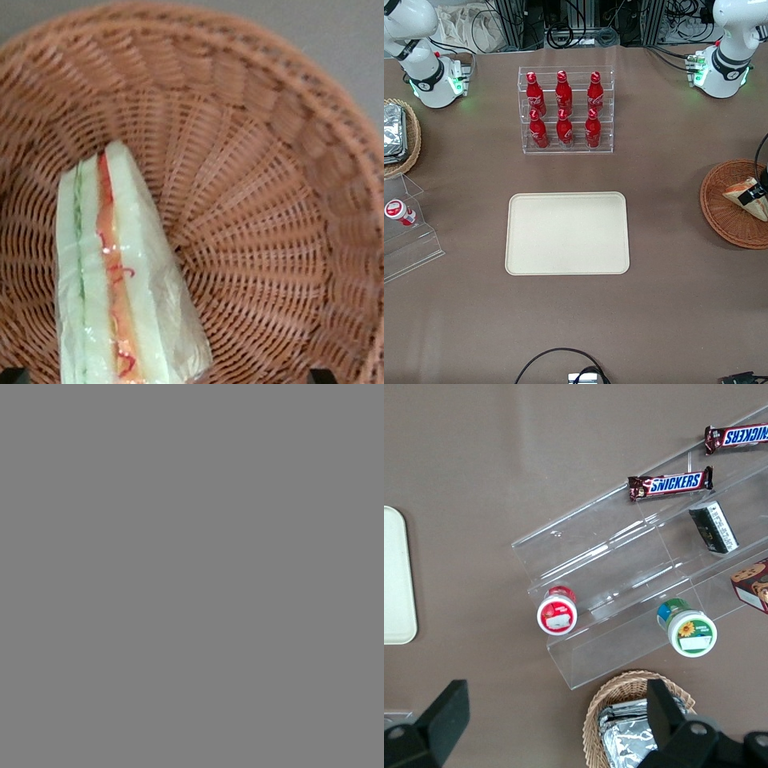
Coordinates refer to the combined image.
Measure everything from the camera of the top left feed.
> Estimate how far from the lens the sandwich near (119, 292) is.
21.3 centimetres.
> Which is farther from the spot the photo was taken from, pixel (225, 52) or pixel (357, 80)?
Pixel (357, 80).
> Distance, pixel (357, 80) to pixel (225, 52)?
9.1 centimetres.
